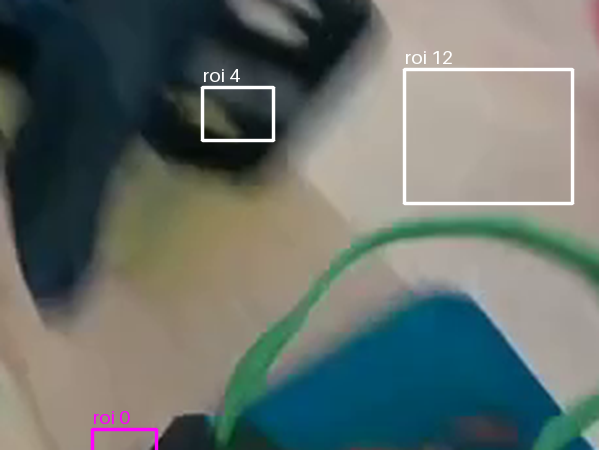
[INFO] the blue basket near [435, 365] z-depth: 330 mm.
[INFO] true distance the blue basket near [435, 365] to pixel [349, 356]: 36 mm.
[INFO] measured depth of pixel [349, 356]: 316 mm.
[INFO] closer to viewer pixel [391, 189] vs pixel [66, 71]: Pixel [66, 71].
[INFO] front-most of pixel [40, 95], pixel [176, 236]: Pixel [40, 95].
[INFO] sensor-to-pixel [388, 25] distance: 508 mm.
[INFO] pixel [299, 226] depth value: 443 mm.
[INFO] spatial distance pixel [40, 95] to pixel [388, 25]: 376 mm.
